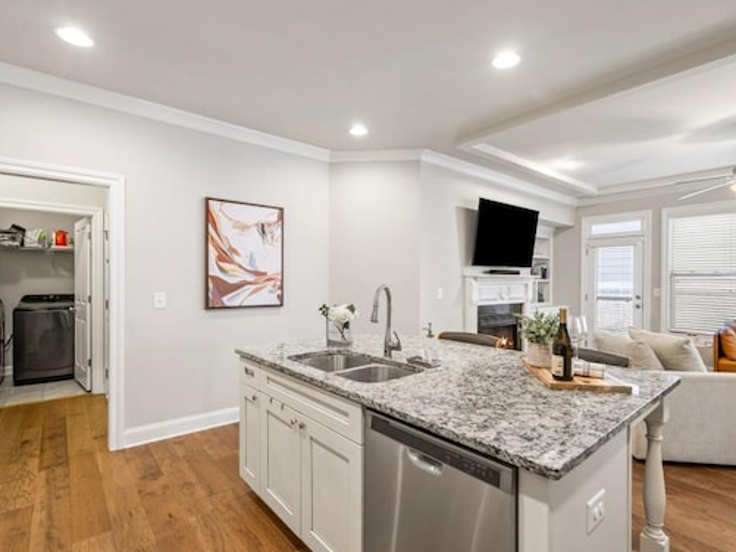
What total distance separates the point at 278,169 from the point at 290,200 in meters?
0.31

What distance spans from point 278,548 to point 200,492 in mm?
796

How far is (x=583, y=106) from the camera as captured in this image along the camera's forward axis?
316 cm

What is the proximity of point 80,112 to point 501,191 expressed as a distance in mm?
4506

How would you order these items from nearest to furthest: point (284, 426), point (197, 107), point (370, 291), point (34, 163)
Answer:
point (284, 426) → point (34, 163) → point (197, 107) → point (370, 291)

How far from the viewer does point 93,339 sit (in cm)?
447

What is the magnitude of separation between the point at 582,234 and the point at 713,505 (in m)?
5.10

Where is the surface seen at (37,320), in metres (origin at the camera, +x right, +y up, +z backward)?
(-3.93, -0.54, -4.90)

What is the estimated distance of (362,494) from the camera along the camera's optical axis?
1.51 meters

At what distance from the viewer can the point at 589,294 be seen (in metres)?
6.59

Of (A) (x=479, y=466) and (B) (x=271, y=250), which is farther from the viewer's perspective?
(B) (x=271, y=250)

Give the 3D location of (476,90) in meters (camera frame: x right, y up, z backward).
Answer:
(0.81, 1.37, -3.06)

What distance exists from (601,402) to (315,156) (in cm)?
363

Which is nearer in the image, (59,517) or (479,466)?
(479,466)

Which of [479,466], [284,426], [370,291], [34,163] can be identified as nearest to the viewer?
[479,466]

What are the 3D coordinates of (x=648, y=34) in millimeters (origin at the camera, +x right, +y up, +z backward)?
(1621, 1392, -2384)

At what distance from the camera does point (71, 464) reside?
2.84m

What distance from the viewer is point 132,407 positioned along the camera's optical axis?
126 inches

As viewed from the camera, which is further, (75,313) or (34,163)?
(75,313)

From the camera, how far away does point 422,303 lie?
4267mm

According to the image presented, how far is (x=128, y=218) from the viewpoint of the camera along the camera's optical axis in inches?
126

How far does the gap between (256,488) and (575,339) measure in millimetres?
1854

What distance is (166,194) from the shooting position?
3.39 meters
